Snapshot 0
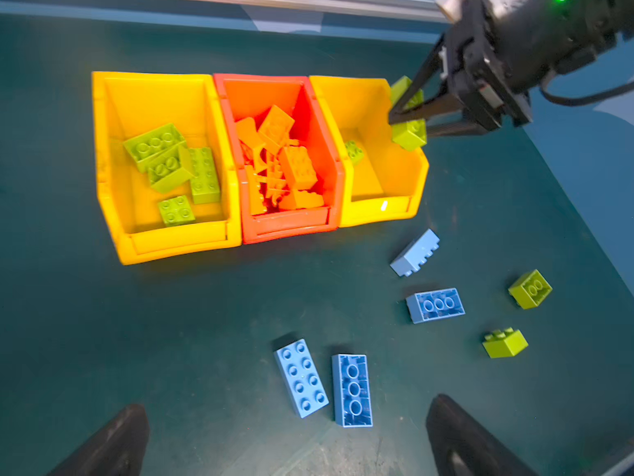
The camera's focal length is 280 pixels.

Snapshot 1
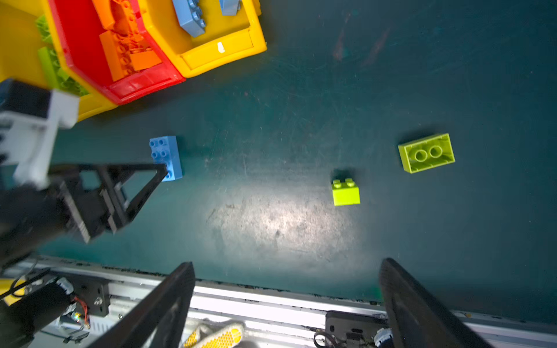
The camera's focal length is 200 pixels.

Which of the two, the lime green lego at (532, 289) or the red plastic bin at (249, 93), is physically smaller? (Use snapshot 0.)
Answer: the lime green lego
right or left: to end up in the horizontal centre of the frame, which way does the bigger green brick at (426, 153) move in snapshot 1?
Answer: left
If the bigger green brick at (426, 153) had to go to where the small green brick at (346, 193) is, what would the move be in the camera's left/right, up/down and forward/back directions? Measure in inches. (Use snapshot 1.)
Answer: 3.6in left, then 1.8in down, then 0.5in forward
